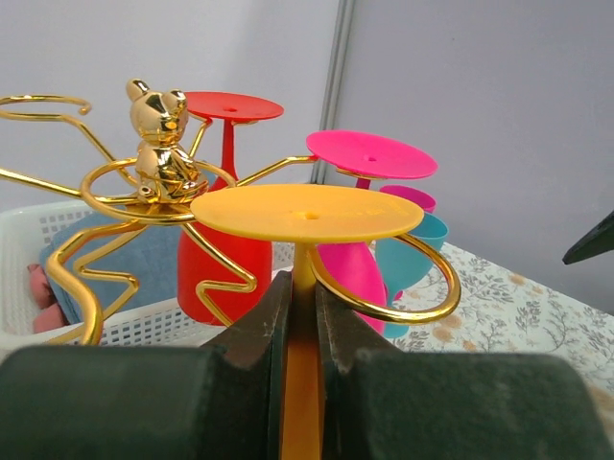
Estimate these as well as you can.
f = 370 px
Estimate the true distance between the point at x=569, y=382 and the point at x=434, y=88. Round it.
Roughly 0.84 m
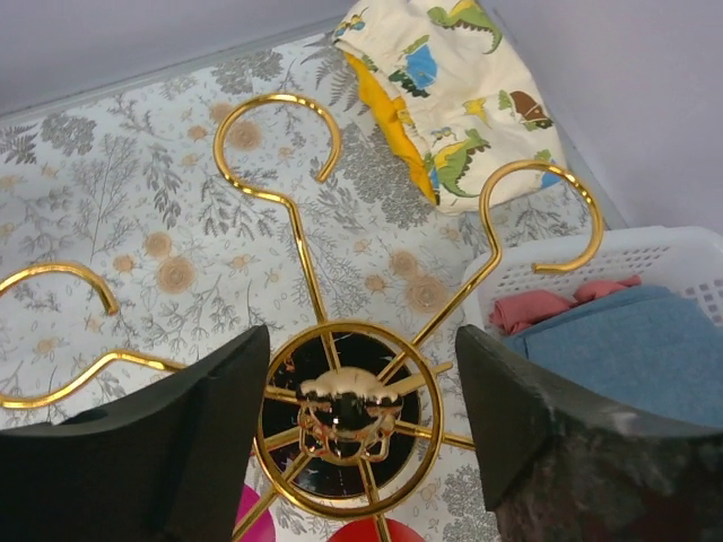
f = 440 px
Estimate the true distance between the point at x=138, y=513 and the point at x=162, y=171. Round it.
Roughly 0.50 m
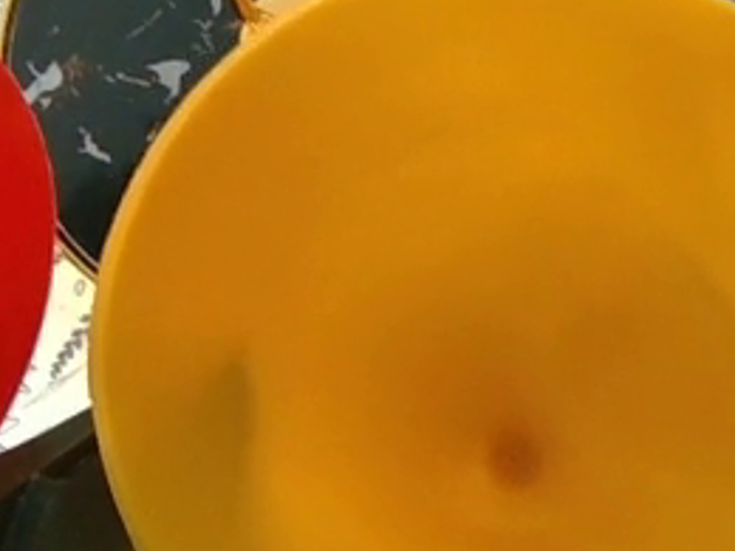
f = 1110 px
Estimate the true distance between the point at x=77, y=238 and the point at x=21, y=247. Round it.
Roughly 0.15 m
